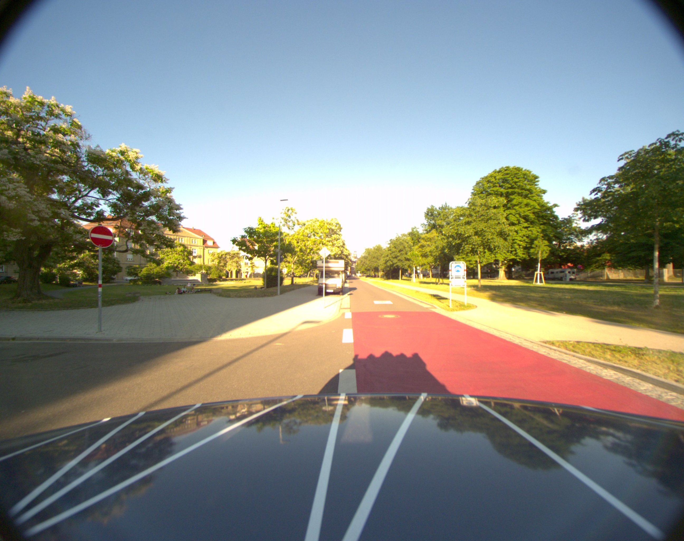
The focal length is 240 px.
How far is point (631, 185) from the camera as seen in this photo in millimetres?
8237

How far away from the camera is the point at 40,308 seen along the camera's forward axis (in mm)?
10374

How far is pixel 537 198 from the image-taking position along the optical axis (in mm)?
36793

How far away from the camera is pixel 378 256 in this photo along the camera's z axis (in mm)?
76357

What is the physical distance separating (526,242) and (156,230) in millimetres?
45004

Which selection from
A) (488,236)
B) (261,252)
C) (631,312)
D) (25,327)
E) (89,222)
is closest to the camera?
(25,327)

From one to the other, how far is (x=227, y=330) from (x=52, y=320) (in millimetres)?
7004

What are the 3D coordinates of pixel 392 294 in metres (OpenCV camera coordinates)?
(4.04, 1.78, 19.90)

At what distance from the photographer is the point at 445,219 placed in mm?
69242

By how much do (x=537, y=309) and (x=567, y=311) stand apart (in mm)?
1021

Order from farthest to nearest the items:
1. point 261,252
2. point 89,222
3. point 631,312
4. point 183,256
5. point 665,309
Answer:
point 183,256 > point 261,252 > point 89,222 > point 665,309 > point 631,312

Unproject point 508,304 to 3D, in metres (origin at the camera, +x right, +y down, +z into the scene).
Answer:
(8.44, 1.61, 12.32)

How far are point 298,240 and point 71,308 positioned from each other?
856 inches

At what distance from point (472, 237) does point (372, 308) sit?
1052 cm

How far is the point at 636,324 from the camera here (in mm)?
7179

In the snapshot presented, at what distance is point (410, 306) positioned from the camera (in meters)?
13.2

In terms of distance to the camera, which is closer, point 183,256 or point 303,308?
point 303,308

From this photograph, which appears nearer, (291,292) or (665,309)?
(665,309)

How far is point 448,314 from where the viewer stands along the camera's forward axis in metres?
10.5

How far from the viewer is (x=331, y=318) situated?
32.7 feet

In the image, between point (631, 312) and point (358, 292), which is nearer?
point (631, 312)

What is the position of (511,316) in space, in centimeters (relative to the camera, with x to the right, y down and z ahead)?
(648, 167, 928)

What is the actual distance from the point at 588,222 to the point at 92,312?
70.0ft
